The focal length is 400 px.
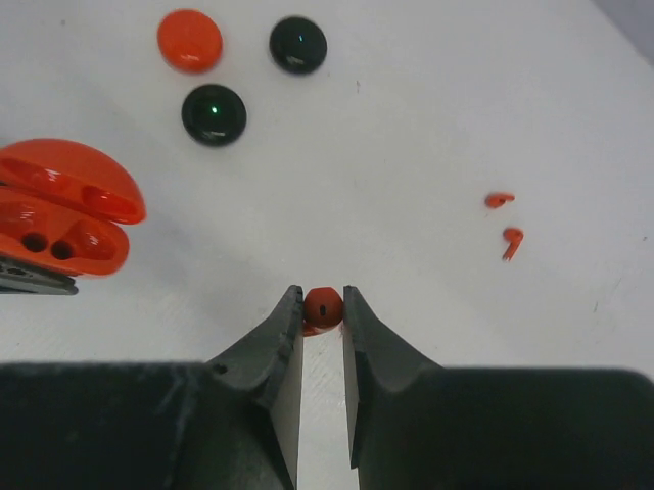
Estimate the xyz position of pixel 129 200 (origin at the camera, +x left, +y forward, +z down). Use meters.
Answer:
(0.069, 0.138, -0.016)

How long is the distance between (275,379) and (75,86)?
0.325m

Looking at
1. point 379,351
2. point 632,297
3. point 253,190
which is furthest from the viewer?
point 632,297

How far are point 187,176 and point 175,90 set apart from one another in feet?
0.232

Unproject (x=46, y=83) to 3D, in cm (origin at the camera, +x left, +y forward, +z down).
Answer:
(20.9, 29.1, -12.2)

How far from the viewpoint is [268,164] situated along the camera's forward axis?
0.327 meters

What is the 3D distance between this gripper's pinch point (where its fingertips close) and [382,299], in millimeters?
196

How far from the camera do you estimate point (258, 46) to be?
33.7cm

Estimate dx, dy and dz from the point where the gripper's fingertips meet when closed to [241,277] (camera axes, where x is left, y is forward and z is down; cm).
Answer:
(6.6, 16.0, 0.5)

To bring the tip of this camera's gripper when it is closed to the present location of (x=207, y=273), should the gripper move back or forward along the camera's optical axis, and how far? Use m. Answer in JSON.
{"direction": "forward", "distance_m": 0.154}

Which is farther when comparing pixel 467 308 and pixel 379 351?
pixel 467 308

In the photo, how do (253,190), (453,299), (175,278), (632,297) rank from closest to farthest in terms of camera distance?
1. (175,278)
2. (253,190)
3. (453,299)
4. (632,297)

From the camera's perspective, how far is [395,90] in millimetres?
366

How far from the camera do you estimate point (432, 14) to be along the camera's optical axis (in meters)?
0.387

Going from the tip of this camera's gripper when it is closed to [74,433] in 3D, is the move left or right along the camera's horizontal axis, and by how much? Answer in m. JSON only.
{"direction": "left", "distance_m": 0.019}

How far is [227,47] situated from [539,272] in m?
0.349

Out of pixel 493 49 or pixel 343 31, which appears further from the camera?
pixel 493 49

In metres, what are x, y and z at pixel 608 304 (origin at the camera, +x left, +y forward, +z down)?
(-0.284, 0.399, 0.058)

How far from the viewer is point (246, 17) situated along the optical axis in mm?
337

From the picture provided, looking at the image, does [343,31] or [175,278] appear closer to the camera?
[175,278]

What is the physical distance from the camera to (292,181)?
1.083ft

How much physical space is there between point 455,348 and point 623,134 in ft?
1.028

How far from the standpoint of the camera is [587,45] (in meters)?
0.434

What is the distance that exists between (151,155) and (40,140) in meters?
0.189

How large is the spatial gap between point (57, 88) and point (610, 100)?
1.749 feet

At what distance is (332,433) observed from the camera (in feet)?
1.027

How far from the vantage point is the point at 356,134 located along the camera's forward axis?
350 millimetres
